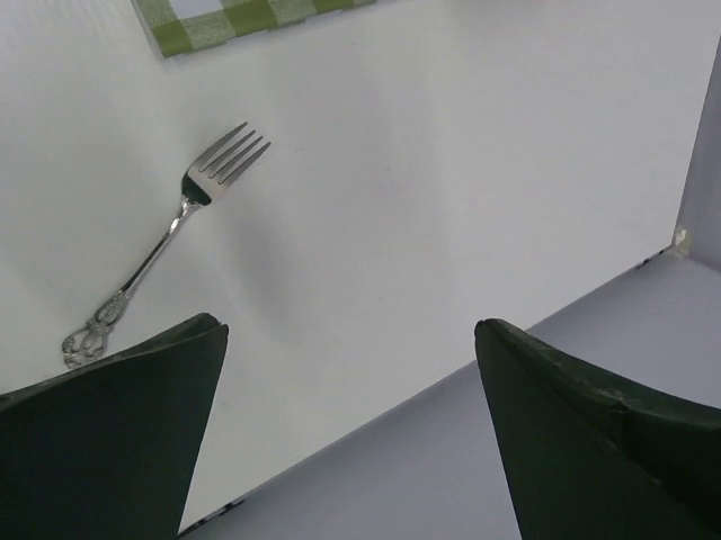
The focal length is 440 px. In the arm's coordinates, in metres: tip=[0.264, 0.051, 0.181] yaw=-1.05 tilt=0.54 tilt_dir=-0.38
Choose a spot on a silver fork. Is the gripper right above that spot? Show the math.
Silver fork: pixel (216, 169)
Where the gripper would land: (239, 169)
Offset right in the image ≈ -0.014 m
Offset up in the image ≈ 0.002 m
Image right, in the arm's axes = (cos(yaw), sin(yaw)) = (cos(-1.05), sin(-1.05)) = (0.498, -0.867)
Image up, in the arm's axes = (-sin(yaw), cos(yaw)) = (0.867, 0.498)
Move = offset right × image right + offset up × image up = -0.014 × (0.498, -0.867) + 0.002 × (0.867, 0.498) = (-0.005, 0.013) m
New position = tip + move = (0.264, 0.051) + (-0.005, 0.013) = (0.259, 0.064) m
Distance to move = √((-0.005)² + 0.013²) = 0.014 m
Lined up (within 0.02 m)? 0.014 < 0.02, so yes
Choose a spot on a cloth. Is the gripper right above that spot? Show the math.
Cloth: pixel (184, 25)
Where the gripper would land: (239, 169)
Offset right in the image ≈ -0.019 m
Offset up in the image ≈ 0.083 m
Image right, in the arm's axes = (cos(yaw), sin(yaw)) = (cos(-1.05), sin(-1.05)) = (0.498, -0.867)
Image up, in the arm's axes = (-sin(yaw), cos(yaw)) = (0.867, 0.498)
Move = offset right × image right + offset up × image up = -0.019 × (0.498, -0.867) + 0.083 × (0.867, 0.498) = (0.062, 0.058) m
New position = tip + move = (0.264, 0.051) + (0.062, 0.058) = (0.326, 0.109) m
Distance to move = √(0.062² + 0.058²) = 0.085 m
Lined up (within 0.02 m)? 0.085 ≥ 0.02, so no
